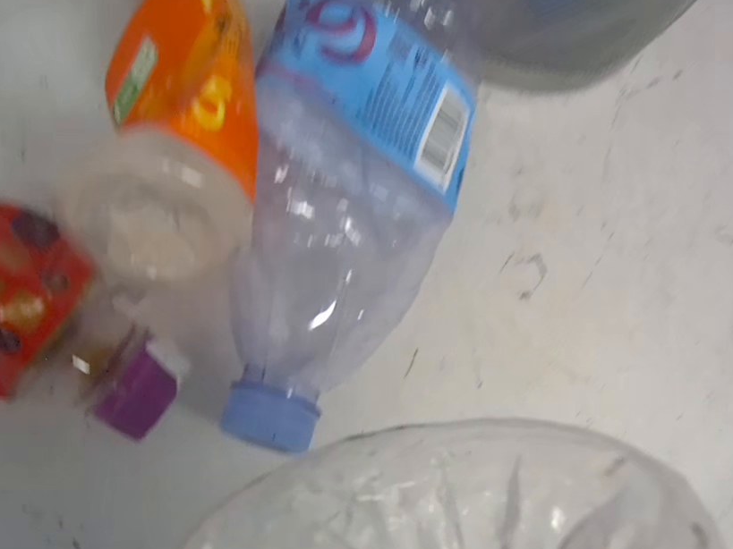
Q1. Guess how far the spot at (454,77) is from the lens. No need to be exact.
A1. About 0.26 m

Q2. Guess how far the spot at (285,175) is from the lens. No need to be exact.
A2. About 0.23 m

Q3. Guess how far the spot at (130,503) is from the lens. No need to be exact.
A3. About 0.23 m

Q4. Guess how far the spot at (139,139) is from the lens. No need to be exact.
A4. About 0.18 m

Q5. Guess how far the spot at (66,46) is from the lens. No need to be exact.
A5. About 0.28 m

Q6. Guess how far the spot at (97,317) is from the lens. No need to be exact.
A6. About 0.22 m

